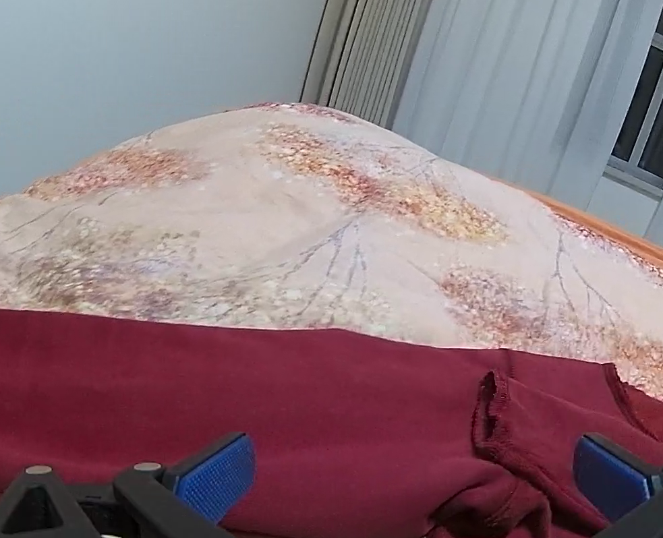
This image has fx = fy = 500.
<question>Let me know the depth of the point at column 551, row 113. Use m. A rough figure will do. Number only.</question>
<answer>2.3</answer>
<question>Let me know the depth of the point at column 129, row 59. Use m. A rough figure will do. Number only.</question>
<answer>1.5</answer>
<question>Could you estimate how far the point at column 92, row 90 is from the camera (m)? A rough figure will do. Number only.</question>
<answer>1.4</answer>
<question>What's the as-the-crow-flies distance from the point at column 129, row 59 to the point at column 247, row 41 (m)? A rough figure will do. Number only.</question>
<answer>0.7</answer>
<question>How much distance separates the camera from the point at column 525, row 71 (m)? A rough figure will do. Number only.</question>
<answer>2.3</answer>
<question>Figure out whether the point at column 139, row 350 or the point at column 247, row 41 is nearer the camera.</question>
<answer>point at column 139, row 350</answer>
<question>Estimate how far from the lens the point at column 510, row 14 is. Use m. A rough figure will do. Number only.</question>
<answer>2.2</answer>
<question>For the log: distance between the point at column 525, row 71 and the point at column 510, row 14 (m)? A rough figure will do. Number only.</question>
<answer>0.3</answer>
